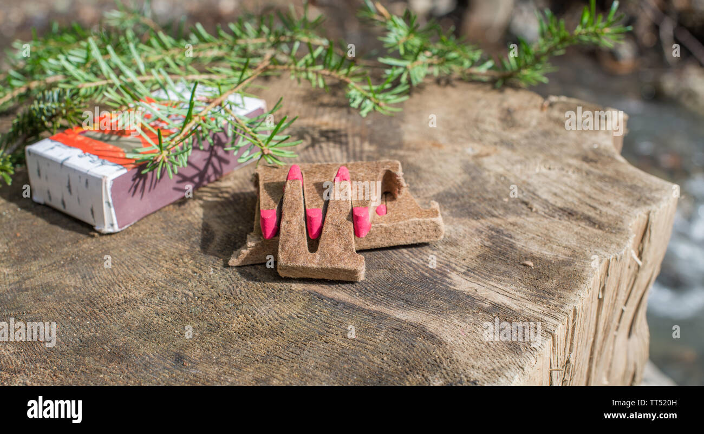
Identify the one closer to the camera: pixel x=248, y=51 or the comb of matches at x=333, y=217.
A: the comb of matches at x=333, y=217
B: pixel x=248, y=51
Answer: A: the comb of matches at x=333, y=217
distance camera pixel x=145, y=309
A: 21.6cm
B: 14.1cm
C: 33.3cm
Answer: C: 33.3cm
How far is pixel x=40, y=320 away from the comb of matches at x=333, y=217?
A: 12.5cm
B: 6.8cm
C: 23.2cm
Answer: A: 12.5cm
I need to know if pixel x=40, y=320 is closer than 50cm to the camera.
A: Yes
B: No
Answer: A: Yes
